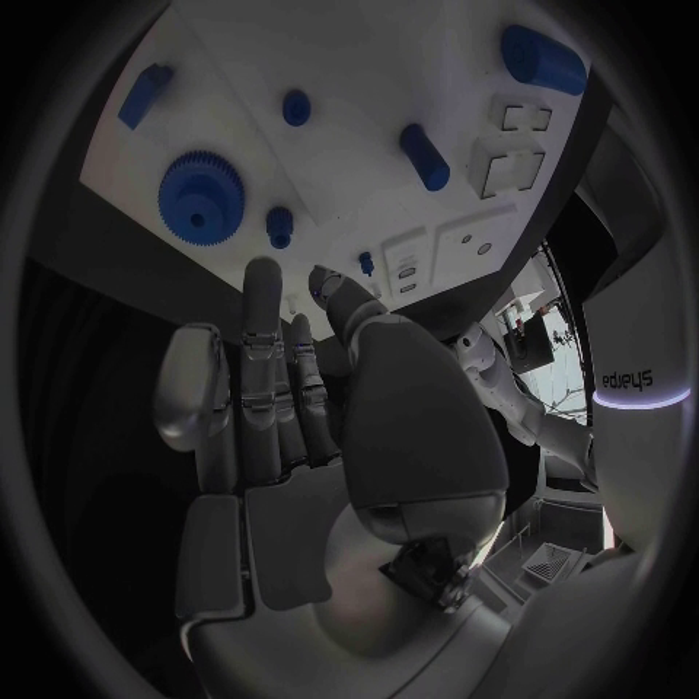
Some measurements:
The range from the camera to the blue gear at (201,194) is 8cm.
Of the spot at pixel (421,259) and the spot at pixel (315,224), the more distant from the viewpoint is the spot at pixel (421,259).
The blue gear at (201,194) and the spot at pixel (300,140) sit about 6cm from each other.
